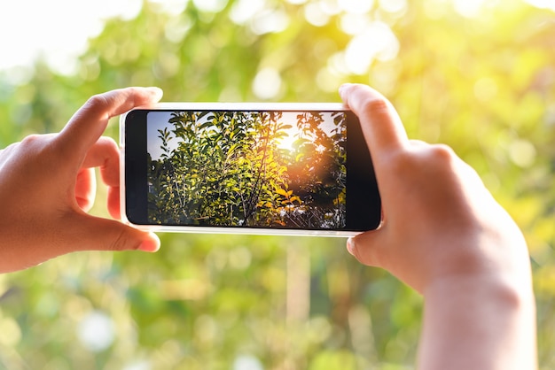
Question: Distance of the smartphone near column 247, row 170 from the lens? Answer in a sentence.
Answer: The estimated depth of the smartphone near column 247, row 170 from the camera is 48 centimeters.

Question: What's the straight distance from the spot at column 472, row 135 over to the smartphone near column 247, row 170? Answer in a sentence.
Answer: The actual distance between the spot at column 472, row 135 and the smartphone near column 247, row 170 is close to 20 centimeters.

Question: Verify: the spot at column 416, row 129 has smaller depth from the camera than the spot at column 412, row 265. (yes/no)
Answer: no

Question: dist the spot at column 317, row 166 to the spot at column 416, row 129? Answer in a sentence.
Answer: A string stretched from the spot at column 317, row 166 to the spot at column 416, row 129 would measure 15 centimeters.

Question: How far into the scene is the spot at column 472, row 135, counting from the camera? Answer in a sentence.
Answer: The spot at column 472, row 135 sits 60 centimeters from the camera.

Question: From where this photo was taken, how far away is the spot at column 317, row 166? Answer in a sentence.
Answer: From the lens, the spot at column 317, row 166 is about 48 centimeters away.

